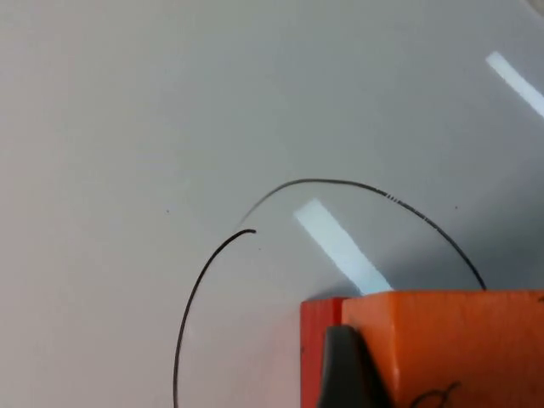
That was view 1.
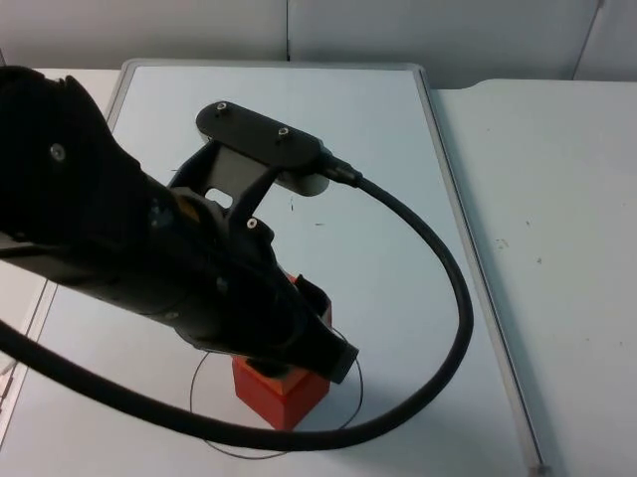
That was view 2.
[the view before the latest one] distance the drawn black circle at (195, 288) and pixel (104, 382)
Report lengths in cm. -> 4.6
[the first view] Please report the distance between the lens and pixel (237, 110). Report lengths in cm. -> 22.0
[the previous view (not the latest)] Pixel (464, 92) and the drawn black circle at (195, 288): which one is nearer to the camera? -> drawn black circle at (195, 288)
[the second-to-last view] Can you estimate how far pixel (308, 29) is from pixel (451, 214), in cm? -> 10.2
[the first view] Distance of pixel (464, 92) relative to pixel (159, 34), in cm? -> 13.6
